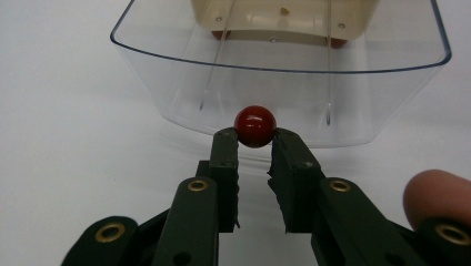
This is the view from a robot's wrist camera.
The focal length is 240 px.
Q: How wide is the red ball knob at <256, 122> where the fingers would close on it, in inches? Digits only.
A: 0.7
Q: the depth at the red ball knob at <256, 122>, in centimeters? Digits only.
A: 9.8
